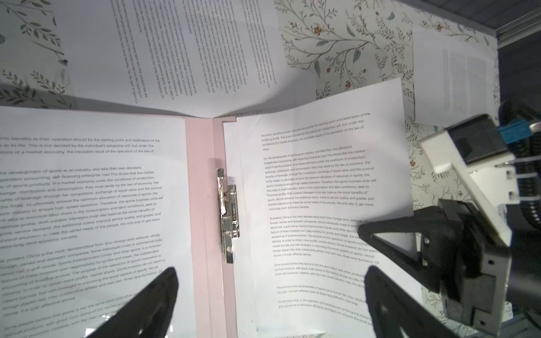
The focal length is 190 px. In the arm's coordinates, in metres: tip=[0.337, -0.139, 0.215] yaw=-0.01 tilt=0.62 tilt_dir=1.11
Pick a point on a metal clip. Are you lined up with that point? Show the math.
Metal clip: pixel (228, 217)
Where the gripper would land if lowered vertically: (229, 217)
Error right in the picture ≈ -0.002 m
Error up in the picture ≈ 0.000 m
Picture right, in the arm's axes = (cos(yaw), sin(yaw)) = (cos(-0.01), sin(-0.01)) = (1.000, -0.010)
Picture up, in the arm's axes = (-sin(yaw), cos(yaw)) = (0.010, 1.000)
Move = error right × picture right + error up × picture up = -0.002 × (1.000, -0.010) + 0.000 × (0.010, 1.000) = (-0.002, 0.000) m
New position = tip + move = (0.337, -0.139) + (-0.002, 0.000) = (0.335, -0.139) m
Length of the move = √((-0.002)² + 0.000²) = 0.002 m
Lined up (within 0.02 m)? 0.002 < 0.02, so yes
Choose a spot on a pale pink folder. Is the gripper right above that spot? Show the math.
Pale pink folder: pixel (213, 271)
Where the gripper would land if lowered vertically: (229, 217)
Error right in the picture ≈ -0.022 m
Error up in the picture ≈ -0.071 m
Picture right, in the arm's axes = (cos(yaw), sin(yaw)) = (cos(-0.01), sin(-0.01)) = (1.000, -0.010)
Picture up, in the arm's axes = (-sin(yaw), cos(yaw)) = (0.010, 1.000)
Move = error right × picture right + error up × picture up = -0.022 × (1.000, -0.010) + (-0.071) × (0.010, 1.000) = (-0.023, -0.071) m
New position = tip + move = (0.337, -0.139) + (-0.023, -0.071) = (0.314, -0.210) m
Length of the move = √((-0.023)² + (-0.071)²) = 0.075 m
Lined up (within 0.02 m)? 0.075 ≥ 0.02, so no
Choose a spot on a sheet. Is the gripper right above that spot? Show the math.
Sheet: pixel (325, 167)
Where the gripper would land if lowered vertically: (229, 217)
Error right in the picture ≈ 0.117 m
Error up in the picture ≈ 0.066 m
Picture right, in the arm's axes = (cos(yaw), sin(yaw)) = (cos(-0.01), sin(-0.01)) = (1.000, -0.010)
Picture up, in the arm's axes = (-sin(yaw), cos(yaw)) = (0.010, 1.000)
Move = error right × picture right + error up × picture up = 0.117 × (1.000, -0.010) + 0.066 × (0.010, 1.000) = (0.118, 0.065) m
New position = tip + move = (0.337, -0.139) + (0.118, 0.065) = (0.455, -0.074) m
Length of the move = √(0.118² + 0.065²) = 0.135 m
Lined up (within 0.02 m)? 0.135 ≥ 0.02, so no
